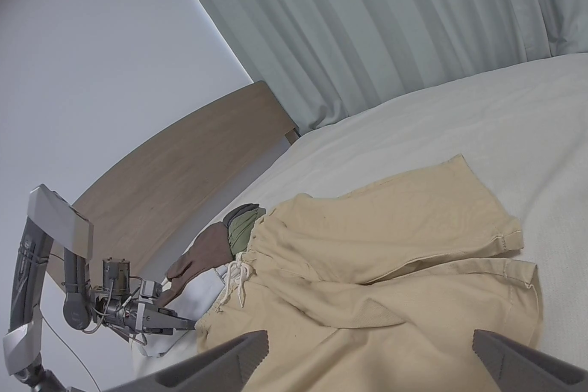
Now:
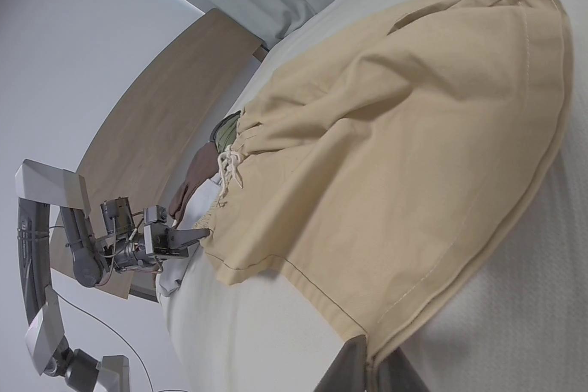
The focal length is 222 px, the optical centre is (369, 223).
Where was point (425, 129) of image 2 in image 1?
[406, 370]
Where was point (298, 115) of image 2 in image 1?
[310, 301]
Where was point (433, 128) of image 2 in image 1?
[412, 371]
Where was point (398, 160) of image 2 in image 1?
[381, 386]
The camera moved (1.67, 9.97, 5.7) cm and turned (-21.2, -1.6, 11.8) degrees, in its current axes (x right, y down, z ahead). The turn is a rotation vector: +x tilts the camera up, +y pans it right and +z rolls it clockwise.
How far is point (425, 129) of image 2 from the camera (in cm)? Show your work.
In image 1: (406, 370)
Lens distortion: too large to triangulate
Depth by eye ≈ 12.5 cm
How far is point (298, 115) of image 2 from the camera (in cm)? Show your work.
In image 1: (310, 301)
Lens distortion: too large to triangulate
Depth by eye ≈ 17.6 cm
